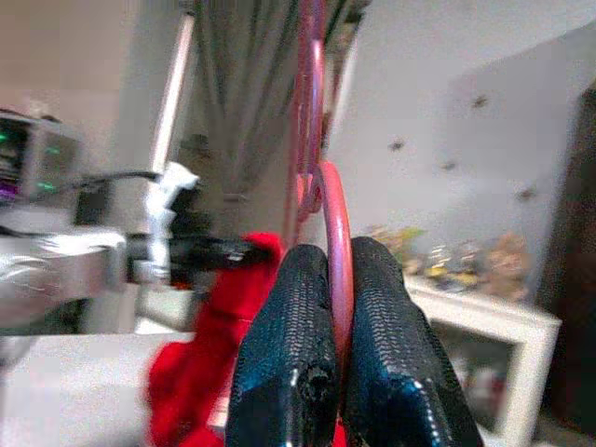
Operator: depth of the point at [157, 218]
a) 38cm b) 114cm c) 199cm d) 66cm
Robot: a) 38cm
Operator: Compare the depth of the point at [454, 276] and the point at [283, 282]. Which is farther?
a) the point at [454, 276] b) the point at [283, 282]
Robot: a) the point at [454, 276]
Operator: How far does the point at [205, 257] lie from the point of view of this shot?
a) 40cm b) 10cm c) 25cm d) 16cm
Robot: a) 40cm
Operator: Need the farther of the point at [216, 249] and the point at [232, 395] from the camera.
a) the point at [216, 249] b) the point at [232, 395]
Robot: a) the point at [216, 249]
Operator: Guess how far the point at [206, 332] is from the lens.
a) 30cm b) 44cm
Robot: b) 44cm
